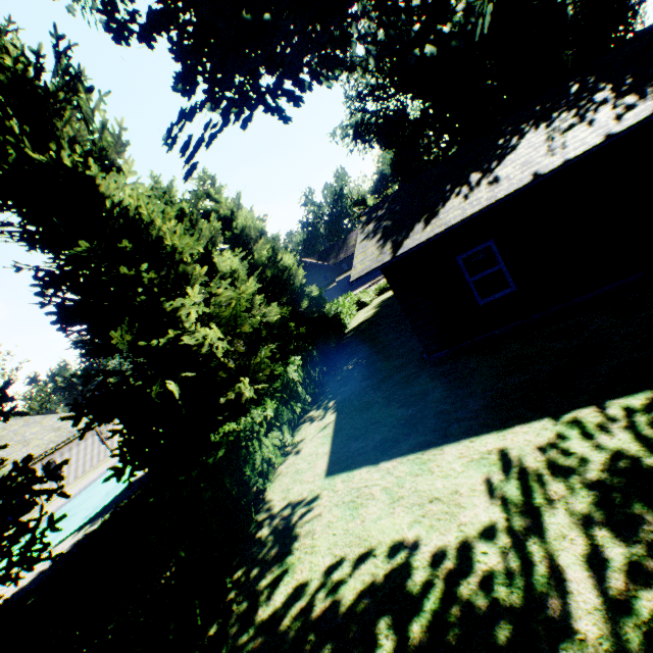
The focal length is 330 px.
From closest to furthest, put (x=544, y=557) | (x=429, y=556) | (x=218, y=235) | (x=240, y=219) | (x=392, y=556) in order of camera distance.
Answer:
(x=544, y=557) < (x=429, y=556) < (x=392, y=556) < (x=218, y=235) < (x=240, y=219)

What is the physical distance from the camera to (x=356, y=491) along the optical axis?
21.3 feet

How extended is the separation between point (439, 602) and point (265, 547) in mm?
3764

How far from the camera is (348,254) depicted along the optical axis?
7112cm

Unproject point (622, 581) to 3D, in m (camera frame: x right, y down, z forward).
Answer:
(2.83, 2.43, 3.12)

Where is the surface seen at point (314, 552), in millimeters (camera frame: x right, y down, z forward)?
(-200, 3858, 5574)

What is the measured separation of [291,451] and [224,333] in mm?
4247

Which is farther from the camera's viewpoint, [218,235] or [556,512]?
[218,235]

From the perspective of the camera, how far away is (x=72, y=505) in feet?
74.5

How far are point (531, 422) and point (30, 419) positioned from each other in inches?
1636

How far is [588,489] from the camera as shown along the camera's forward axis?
410cm

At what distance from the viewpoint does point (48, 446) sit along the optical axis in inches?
1115

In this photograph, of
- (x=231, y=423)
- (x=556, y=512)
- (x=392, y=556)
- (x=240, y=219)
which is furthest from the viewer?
(x=240, y=219)

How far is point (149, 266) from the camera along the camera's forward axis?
1091 centimetres

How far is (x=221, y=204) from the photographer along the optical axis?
19.9 meters

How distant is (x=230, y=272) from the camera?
15.3 metres

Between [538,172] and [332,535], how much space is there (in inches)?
340

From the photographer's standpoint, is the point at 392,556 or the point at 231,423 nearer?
the point at 392,556

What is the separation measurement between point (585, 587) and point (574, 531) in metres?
0.63

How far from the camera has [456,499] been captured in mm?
5027

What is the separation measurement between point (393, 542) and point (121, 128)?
13537mm

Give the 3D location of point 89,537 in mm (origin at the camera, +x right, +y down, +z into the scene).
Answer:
(-9031, 8021, 12430)

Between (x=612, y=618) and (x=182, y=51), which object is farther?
(x=182, y=51)
